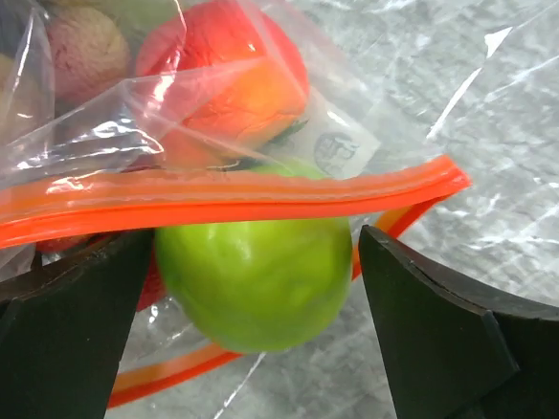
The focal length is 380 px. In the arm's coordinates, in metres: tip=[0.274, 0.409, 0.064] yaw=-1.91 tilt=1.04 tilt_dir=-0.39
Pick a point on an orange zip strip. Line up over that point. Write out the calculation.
Orange zip strip: at (61, 217)
Where the gripper would land: (252, 234)
Error right in the picture ≈ -0.049 m
Error up in the picture ≈ 0.002 m
Picture right, in the arm's axes = (cos(yaw), sin(yaw)) = (cos(-1.91), sin(-1.91)) = (-0.333, -0.943)
Picture up, in the arm's axes = (-sin(yaw), cos(yaw)) = (0.943, -0.333)
Move = error right × picture right + error up × picture up = -0.049 × (-0.333, -0.943) + 0.002 × (0.943, -0.333) = (0.018, 0.046) m
Target = tip + move = (0.274, 0.409) + (0.018, 0.046) = (0.292, 0.455) m
Distance to move = √(0.018² + 0.046²) = 0.049 m
Lined up already (within 0.02 m)? 0.049 ≥ 0.02, so no
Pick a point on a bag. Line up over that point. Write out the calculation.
Bag: at (176, 78)
Where the gripper would land: (252, 234)
Error right in the picture ≈ -0.030 m
Error up in the picture ≈ 0.057 m
Picture right, in the arm's axes = (cos(yaw), sin(yaw)) = (cos(-1.91), sin(-1.91)) = (-0.333, -0.943)
Picture up, in the arm's axes = (-sin(yaw), cos(yaw)) = (0.943, -0.333)
Move = error right × picture right + error up × picture up = -0.030 × (-0.333, -0.943) + 0.057 × (0.943, -0.333) = (0.064, 0.009) m
Target = tip + move = (0.274, 0.409) + (0.064, 0.009) = (0.338, 0.418) m
Distance to move = √(0.064² + 0.009²) = 0.065 m
Lined up already (within 0.02 m)? 0.065 ≥ 0.02, so no
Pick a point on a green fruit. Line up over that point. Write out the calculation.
Green fruit: at (261, 285)
Where the gripper would land: (252, 234)
Error right in the picture ≈ 0.002 m
Error up in the picture ≈ -0.017 m
Picture right, in the arm's axes = (cos(yaw), sin(yaw)) = (cos(-1.91), sin(-1.91)) = (-0.333, -0.943)
Picture up, in the arm's axes = (-sin(yaw), cos(yaw)) = (0.943, -0.333)
Move = error right × picture right + error up × picture up = 0.002 × (-0.333, -0.943) + (-0.017) × (0.943, -0.333) = (-0.017, 0.004) m
Target = tip + move = (0.274, 0.409) + (-0.017, 0.004) = (0.257, 0.413) m
Distance to move = √((-0.017)² + 0.004²) = 0.017 m
Lined up already (within 0.02 m)? 0.017 < 0.02, so yes
